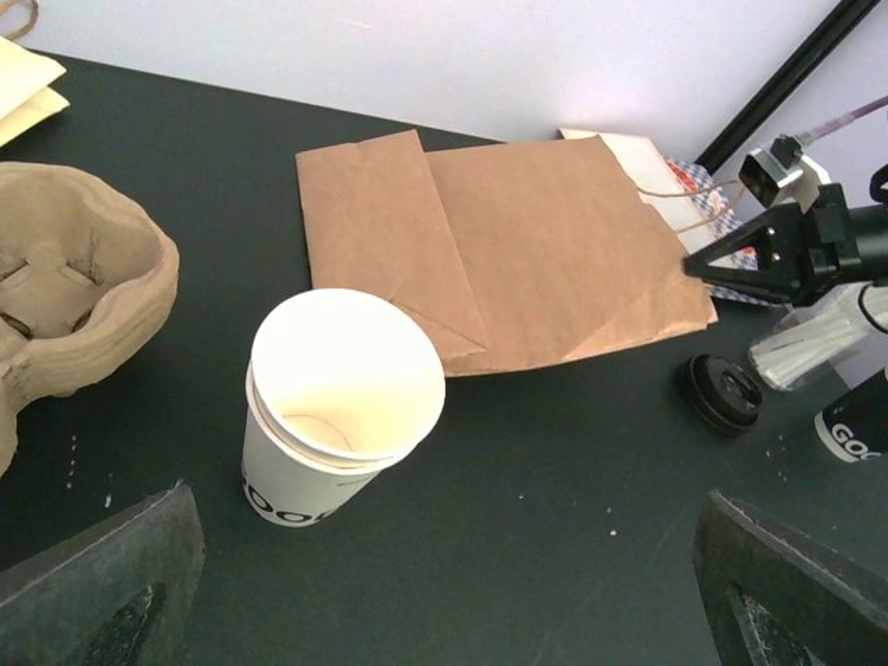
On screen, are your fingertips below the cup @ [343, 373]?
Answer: Yes.
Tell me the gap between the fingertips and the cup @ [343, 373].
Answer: The fingertips are 18.9 cm from the cup @ [343, 373].
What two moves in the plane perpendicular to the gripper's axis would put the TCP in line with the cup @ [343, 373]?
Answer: Aligning the claw with the cup @ [343, 373] in the gripper's own frame takes 5.5 cm left and 6.5 cm down.
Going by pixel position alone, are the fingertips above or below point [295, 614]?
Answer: The fingertips appear above point [295, 614] in the picture.
